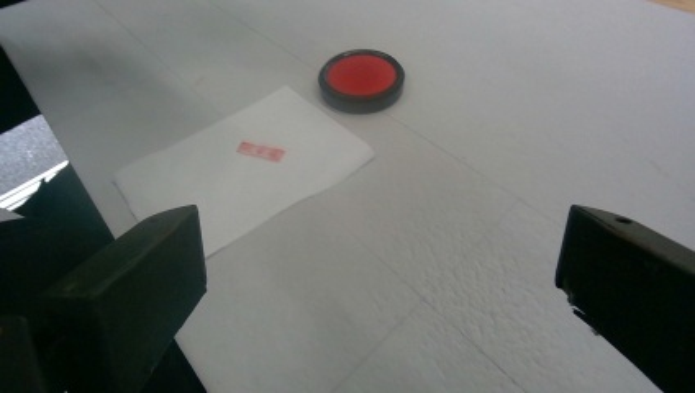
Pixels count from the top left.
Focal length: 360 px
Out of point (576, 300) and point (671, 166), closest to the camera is point (576, 300).
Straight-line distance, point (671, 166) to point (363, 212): 20 cm.
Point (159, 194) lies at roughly 24 cm from the camera.
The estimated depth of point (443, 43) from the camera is 33 cm.
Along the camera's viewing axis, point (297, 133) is 27 cm out.
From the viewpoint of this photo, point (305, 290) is 19 cm away.
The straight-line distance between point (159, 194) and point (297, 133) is 10 cm.
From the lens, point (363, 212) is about 22 cm away.
